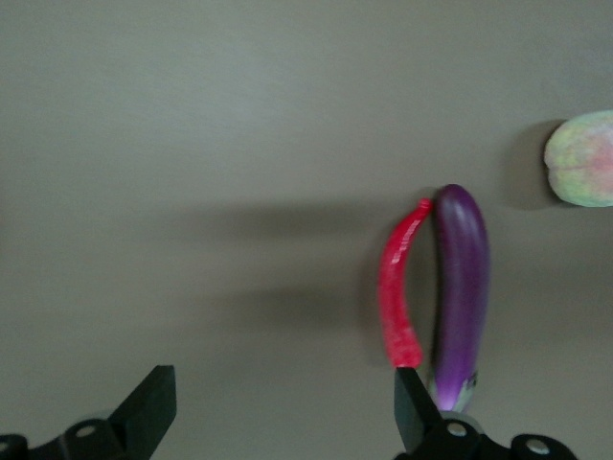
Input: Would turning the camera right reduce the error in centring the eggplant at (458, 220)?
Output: Yes
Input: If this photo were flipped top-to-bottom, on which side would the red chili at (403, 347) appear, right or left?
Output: Right
